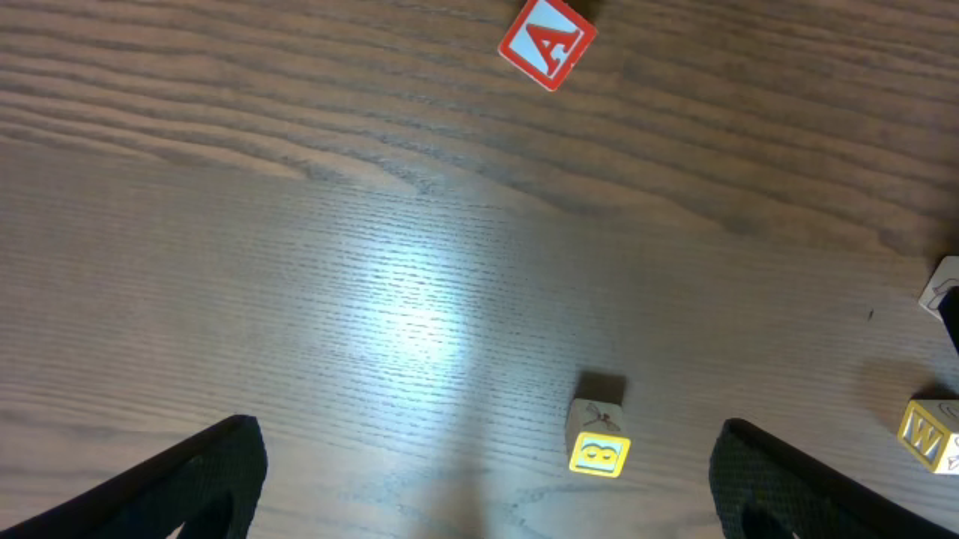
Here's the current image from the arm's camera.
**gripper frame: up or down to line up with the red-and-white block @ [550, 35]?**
up

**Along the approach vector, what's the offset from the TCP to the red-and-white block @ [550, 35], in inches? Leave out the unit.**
5.8

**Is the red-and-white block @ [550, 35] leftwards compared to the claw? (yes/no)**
No

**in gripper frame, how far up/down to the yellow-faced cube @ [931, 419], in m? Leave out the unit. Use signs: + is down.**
0.123

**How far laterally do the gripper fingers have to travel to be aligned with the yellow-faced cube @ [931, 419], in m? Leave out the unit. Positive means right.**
0.252

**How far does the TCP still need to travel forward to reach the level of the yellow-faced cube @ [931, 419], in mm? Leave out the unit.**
136

